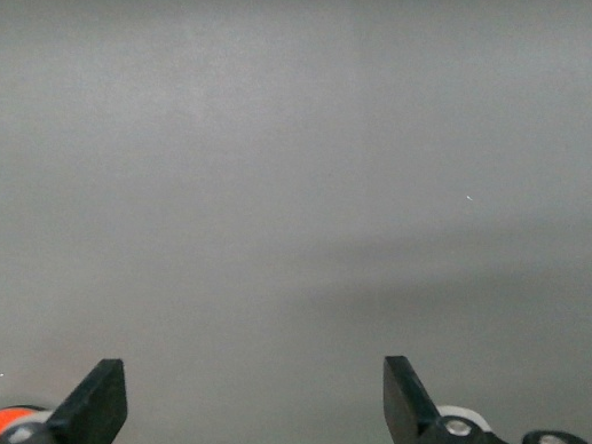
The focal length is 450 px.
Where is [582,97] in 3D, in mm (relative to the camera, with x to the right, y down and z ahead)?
(372, -162, 582)

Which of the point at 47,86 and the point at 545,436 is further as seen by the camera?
the point at 47,86

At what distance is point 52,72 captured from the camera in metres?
0.57

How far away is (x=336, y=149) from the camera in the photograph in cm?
59.0

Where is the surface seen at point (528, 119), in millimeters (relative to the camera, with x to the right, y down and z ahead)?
(305, -135, 586)

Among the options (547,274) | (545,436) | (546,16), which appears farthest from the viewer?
(547,274)

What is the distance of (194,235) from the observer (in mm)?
610

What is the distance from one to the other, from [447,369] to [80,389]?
61.5cm

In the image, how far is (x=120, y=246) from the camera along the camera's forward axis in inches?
24.07

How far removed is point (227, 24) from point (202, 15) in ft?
0.11

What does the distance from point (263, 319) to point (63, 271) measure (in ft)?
0.96

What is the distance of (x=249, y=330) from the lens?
635 mm

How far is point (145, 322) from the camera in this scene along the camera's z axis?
2.074 feet

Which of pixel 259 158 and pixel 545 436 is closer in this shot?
pixel 545 436

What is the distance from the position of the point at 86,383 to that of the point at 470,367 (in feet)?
2.05

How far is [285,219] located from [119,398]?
0.46 meters

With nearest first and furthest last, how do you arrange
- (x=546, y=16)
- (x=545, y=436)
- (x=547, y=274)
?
(x=545, y=436), (x=546, y=16), (x=547, y=274)

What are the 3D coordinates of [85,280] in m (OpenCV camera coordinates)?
(-0.299, 0.084, 0.620)

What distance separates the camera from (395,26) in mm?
563

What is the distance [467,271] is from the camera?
24.50 inches

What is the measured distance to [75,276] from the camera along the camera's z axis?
0.62 meters

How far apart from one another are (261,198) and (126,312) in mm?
256

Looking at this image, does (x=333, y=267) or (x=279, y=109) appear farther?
(x=333, y=267)
